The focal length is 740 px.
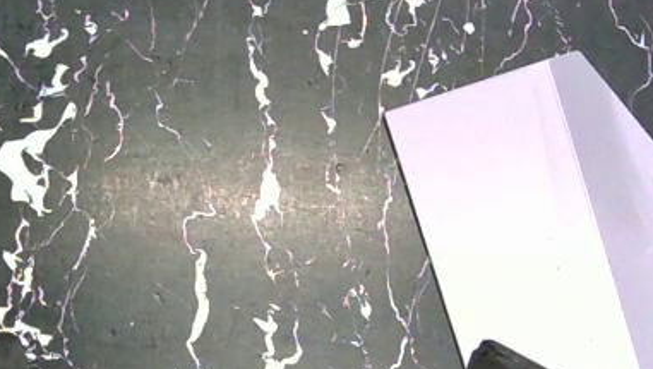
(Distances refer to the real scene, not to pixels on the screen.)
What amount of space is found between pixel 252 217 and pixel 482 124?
145 millimetres

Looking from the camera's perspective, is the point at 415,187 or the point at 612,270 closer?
the point at 415,187

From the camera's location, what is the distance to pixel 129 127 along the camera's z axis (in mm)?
380

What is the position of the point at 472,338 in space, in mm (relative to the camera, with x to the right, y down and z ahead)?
(83, 89, 429)

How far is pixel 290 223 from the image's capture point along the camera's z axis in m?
0.403

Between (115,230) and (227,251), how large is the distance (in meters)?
0.059

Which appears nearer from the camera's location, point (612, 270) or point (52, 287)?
point (52, 287)

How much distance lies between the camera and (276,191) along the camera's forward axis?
40.2cm

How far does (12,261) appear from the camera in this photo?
0.355 metres

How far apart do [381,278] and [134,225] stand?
0.139 metres

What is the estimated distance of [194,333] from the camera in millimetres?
381

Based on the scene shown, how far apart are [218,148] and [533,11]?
208mm

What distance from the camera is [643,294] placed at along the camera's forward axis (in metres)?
0.460

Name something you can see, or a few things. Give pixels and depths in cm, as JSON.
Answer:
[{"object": "table", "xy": [245, 359], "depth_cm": 38.8}]

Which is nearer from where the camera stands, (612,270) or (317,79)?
(317,79)

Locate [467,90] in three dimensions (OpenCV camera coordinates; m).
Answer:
(0.079, -0.053, 0.440)

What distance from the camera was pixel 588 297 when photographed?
1.496 ft

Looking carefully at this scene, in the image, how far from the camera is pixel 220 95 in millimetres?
397
